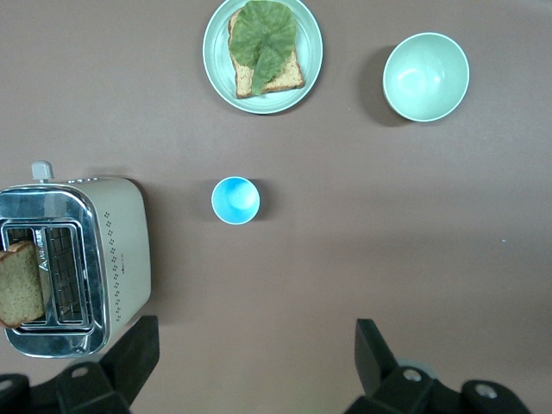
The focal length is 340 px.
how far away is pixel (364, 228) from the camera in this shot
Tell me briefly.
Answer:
The camera is separated from pixel (364, 228) by 61.9 cm.
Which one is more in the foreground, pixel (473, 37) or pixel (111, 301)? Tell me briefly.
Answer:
Of pixel (473, 37) and pixel (111, 301), the shallower in depth is pixel (111, 301).
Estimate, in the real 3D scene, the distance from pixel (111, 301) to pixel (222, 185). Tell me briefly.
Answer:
As the crow flies, pixel (111, 301) to pixel (222, 185) is 24.4 cm.
